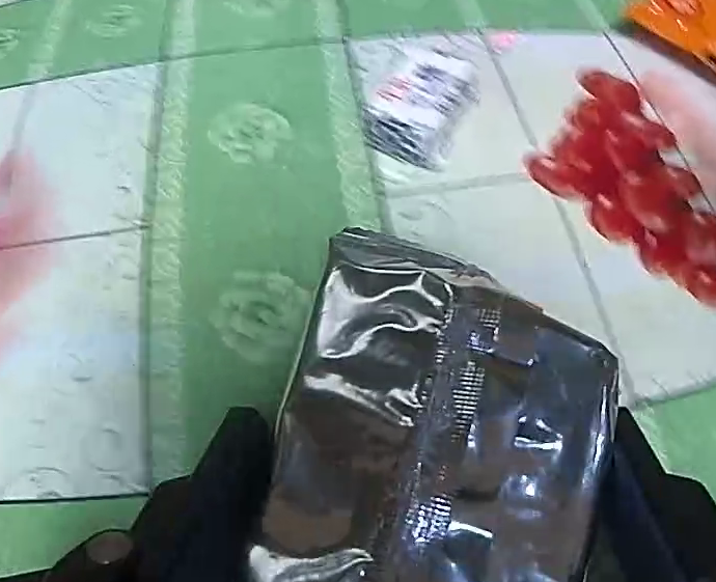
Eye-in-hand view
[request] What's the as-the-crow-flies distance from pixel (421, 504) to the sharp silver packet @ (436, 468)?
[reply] About 0.7 centimetres apart.
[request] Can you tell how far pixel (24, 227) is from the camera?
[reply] Roughly 15.7 centimetres.
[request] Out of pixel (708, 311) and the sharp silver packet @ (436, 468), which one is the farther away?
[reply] I think pixel (708, 311).
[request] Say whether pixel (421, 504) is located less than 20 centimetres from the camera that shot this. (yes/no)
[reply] Yes.
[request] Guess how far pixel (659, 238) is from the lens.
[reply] Around 15.9 centimetres.
